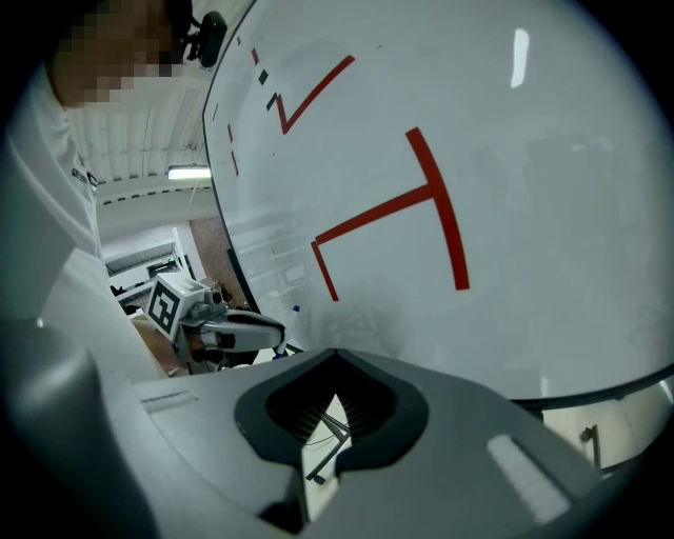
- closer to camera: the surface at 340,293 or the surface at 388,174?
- the surface at 388,174
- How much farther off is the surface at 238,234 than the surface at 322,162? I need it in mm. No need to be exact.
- roughly 217mm
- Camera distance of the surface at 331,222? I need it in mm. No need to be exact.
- roughly 162mm
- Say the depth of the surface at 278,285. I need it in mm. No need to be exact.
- roughly 298mm
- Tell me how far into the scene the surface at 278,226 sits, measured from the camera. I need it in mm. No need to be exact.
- roughly 228mm
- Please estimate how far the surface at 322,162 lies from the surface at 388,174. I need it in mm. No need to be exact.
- roughly 71mm
